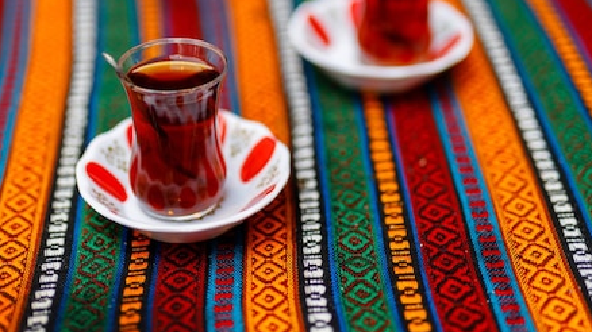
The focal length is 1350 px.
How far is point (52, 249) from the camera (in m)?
0.675
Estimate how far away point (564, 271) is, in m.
0.652
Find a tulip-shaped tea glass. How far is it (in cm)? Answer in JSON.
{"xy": [175, 126], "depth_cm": 65.3}
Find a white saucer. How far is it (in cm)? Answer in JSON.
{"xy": [238, 195], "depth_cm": 69.5}
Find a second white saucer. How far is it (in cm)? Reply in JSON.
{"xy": [342, 46], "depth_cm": 82.9}
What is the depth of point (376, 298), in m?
0.642
